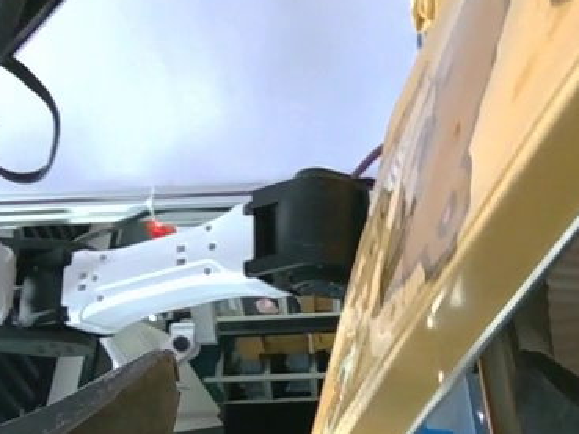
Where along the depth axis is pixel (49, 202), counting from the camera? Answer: Around 89.3 cm.
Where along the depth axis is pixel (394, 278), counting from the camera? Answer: Around 13.9 cm.
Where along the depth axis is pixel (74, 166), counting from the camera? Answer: Around 89.0 cm.
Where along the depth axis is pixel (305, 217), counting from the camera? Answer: Around 47.0 cm.
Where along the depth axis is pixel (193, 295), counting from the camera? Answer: Around 53.5 cm.
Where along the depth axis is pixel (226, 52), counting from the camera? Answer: Around 75.5 cm.
